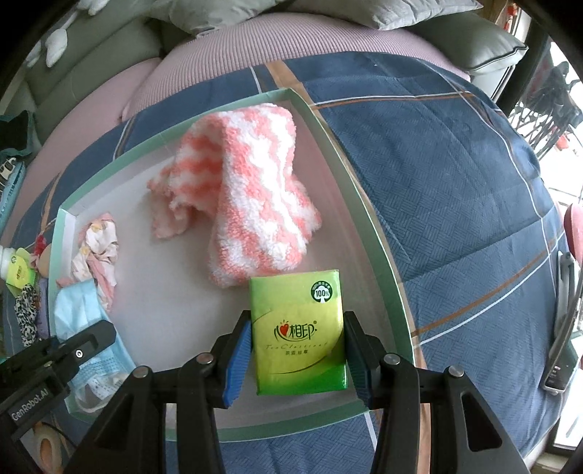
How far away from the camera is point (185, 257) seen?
0.14 metres

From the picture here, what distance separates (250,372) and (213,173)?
11.8 cm

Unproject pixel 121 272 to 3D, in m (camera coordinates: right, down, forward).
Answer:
(-0.144, 0.012, 0.145)

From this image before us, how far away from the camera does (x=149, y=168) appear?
0.17 m

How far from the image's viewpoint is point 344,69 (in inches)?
7.76

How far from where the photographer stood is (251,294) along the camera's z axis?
10.8 cm

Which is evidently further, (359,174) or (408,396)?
(359,174)

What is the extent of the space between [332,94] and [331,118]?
4.4 centimetres

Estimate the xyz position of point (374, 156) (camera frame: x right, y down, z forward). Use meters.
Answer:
(0.060, -0.077, 0.150)

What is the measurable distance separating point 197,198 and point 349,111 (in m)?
0.15

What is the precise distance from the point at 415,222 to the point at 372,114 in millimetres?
112

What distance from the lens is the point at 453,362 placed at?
107mm

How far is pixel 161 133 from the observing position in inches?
5.85

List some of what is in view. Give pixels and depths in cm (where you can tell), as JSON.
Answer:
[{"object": "sock", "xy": [252, 204], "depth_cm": 9.8}, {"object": "mask", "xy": [83, 313]}, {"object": "green tissue pack", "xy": [298, 328], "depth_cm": 10.1}]

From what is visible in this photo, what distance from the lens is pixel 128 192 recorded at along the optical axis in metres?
0.17

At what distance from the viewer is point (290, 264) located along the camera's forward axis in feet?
0.38

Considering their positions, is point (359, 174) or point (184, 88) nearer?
point (359, 174)

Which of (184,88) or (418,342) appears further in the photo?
(184,88)
